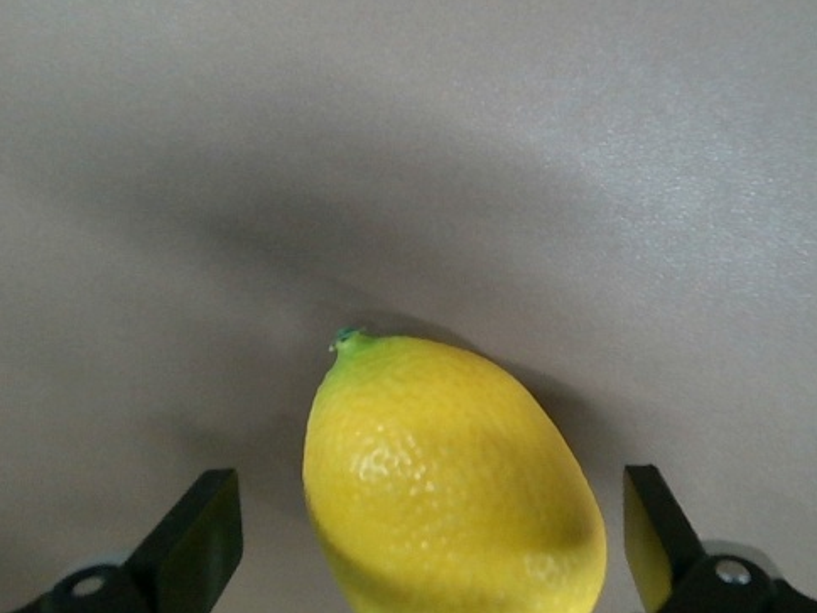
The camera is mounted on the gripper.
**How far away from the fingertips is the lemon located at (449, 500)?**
About 1 in

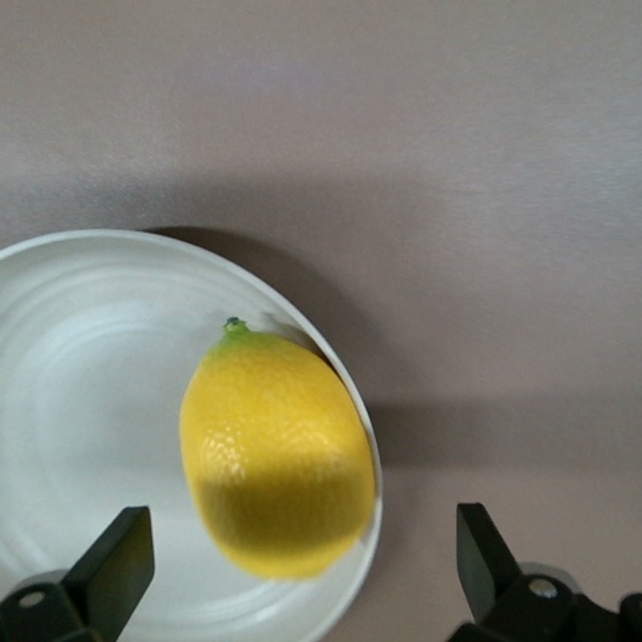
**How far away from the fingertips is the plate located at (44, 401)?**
About 5 in

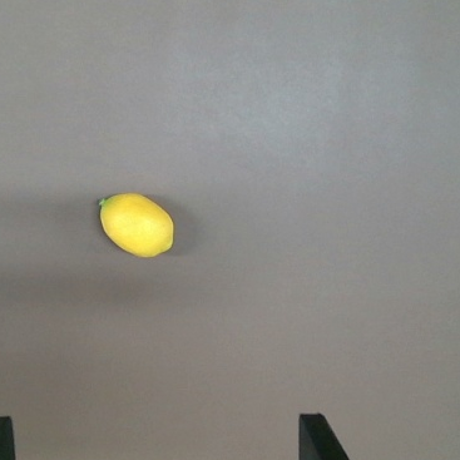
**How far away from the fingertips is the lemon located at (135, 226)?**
About 15 in

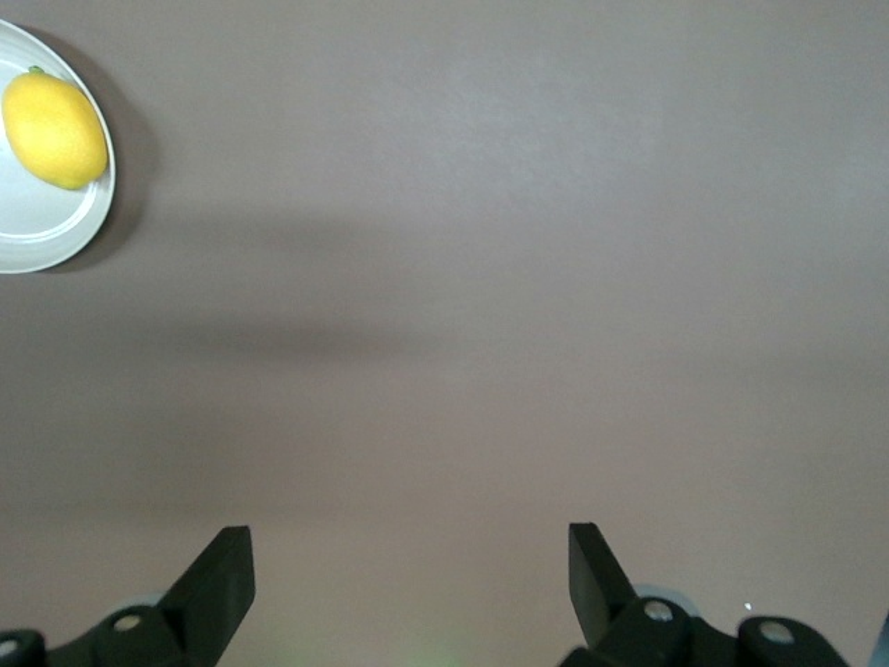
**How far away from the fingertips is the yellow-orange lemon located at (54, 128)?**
About 17 in

